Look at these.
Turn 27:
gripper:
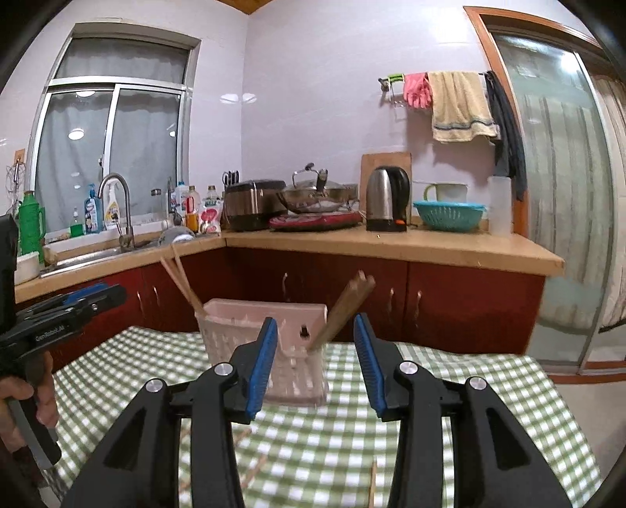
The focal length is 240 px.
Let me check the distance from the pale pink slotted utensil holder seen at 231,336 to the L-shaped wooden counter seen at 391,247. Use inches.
16.6 inches

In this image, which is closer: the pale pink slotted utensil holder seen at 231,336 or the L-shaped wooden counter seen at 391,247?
The pale pink slotted utensil holder

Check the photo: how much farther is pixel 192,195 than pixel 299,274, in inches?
15.4 inches

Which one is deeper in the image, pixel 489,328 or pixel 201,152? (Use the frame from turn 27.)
Pixel 201,152

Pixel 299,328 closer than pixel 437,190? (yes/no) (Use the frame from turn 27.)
Yes

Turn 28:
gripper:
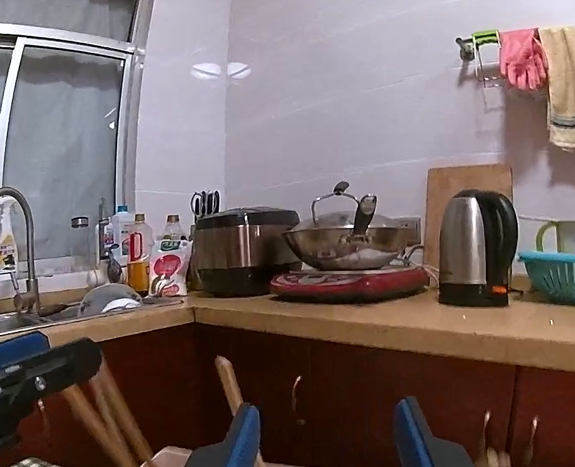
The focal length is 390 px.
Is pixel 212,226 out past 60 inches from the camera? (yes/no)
No

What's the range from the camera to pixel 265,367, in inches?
29.4 inches

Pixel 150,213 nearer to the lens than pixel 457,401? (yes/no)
No

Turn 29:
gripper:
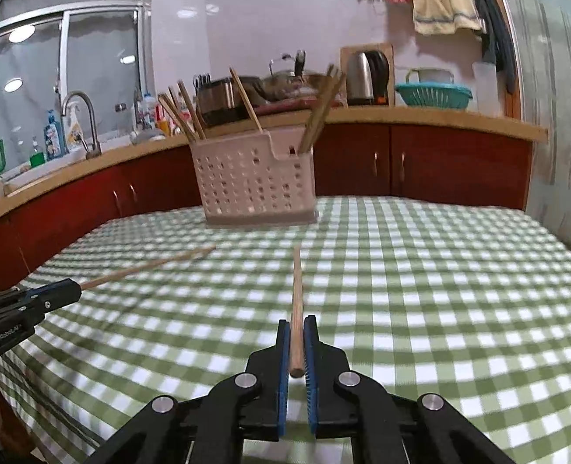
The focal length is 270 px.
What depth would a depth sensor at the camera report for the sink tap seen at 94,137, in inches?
38.5 inches

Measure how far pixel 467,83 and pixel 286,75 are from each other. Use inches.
29.4 inches

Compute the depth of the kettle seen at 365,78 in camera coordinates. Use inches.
30.0 inches

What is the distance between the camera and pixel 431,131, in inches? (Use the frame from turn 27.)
35.1 inches

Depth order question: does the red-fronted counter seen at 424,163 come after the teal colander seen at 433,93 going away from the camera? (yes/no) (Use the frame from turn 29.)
No

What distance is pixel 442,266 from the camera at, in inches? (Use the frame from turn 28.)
29.1 inches

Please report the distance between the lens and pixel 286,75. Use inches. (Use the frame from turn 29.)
34.4 inches

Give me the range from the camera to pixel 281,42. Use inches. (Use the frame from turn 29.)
47.8 inches

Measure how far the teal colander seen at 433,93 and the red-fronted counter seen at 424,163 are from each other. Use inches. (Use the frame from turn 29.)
13.8 inches

